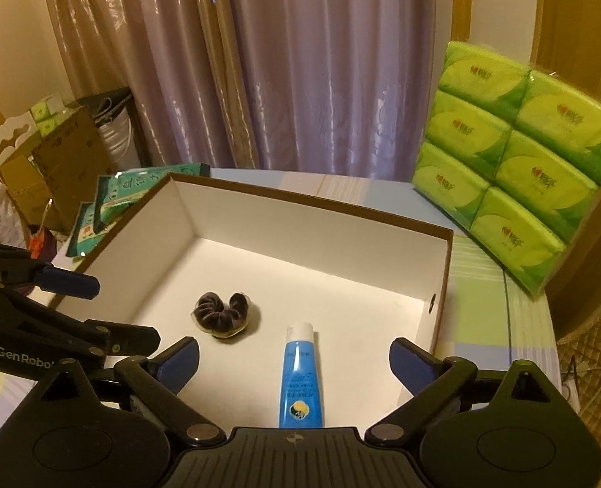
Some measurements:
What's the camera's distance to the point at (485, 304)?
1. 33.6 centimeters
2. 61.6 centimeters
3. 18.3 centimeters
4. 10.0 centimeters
1
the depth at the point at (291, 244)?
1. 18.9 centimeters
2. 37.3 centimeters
2
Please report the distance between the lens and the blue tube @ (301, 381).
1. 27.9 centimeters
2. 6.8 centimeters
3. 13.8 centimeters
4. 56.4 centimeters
1
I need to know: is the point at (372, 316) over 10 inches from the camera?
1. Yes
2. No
1
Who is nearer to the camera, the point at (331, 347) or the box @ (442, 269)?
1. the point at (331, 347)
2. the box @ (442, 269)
2
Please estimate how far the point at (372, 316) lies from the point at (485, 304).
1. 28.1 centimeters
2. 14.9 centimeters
2
